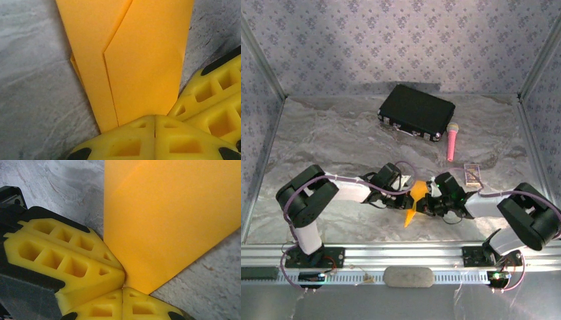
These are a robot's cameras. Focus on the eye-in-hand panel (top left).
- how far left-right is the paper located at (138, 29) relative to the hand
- 0.6 centimeters left
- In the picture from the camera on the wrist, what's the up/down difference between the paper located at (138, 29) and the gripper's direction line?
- 4.5 centimeters up
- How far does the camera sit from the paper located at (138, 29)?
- ~7.7 centimeters
